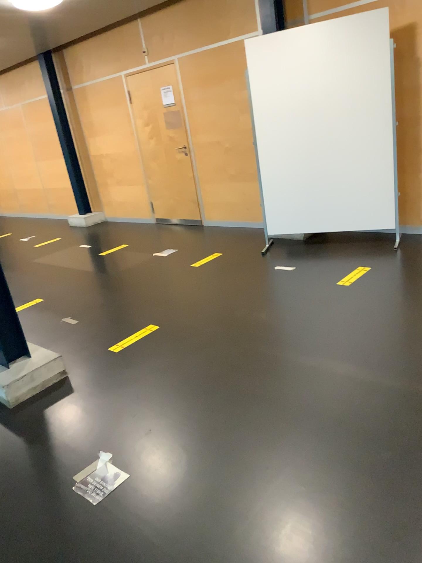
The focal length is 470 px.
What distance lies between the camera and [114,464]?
6.81 feet

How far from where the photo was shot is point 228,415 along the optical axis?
2.28 m

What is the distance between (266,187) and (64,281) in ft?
7.38

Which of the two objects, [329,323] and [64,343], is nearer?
[329,323]

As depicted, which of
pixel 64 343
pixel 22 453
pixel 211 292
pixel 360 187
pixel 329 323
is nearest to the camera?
pixel 22 453

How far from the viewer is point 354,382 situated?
92.7 inches

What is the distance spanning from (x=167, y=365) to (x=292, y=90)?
2730 millimetres

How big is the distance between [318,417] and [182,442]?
0.64 meters

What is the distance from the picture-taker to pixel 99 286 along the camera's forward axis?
450cm

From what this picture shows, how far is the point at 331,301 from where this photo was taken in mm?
3334

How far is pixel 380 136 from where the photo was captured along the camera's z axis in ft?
13.2

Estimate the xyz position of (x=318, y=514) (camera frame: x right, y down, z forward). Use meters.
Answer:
(0.39, 0.85, 1.65)

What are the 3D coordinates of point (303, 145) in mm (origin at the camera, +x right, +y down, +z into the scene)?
(860, -1199, 4297)

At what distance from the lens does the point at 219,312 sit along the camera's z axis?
3.47 meters

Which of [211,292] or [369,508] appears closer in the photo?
[369,508]

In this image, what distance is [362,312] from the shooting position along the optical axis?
3094 mm

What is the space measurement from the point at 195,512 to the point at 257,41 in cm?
379

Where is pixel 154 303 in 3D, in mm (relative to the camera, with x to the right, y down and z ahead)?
(-463, 232, 3850)

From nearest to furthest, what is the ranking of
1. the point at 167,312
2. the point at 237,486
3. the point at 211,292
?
the point at 237,486, the point at 167,312, the point at 211,292

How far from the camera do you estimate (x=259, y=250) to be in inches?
189

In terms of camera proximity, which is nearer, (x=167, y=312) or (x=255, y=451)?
(x=255, y=451)

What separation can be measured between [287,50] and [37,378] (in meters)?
3.31

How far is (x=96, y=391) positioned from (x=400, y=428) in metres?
1.63
